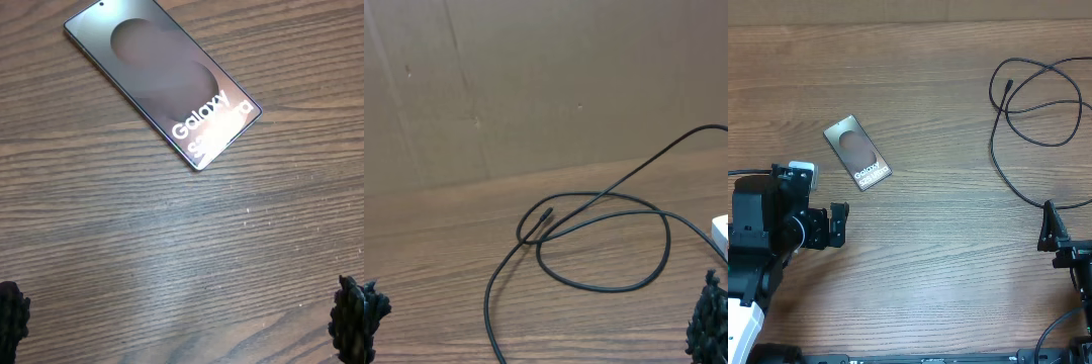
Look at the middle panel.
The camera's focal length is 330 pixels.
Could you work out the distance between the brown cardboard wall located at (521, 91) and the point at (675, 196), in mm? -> 316 mm
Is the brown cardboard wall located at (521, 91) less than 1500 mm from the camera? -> yep
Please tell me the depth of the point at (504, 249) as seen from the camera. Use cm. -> 43.3 cm
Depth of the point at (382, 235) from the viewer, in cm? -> 53.0 cm
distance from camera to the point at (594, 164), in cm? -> 62.4 cm
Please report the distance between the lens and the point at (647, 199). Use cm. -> 47.8 cm
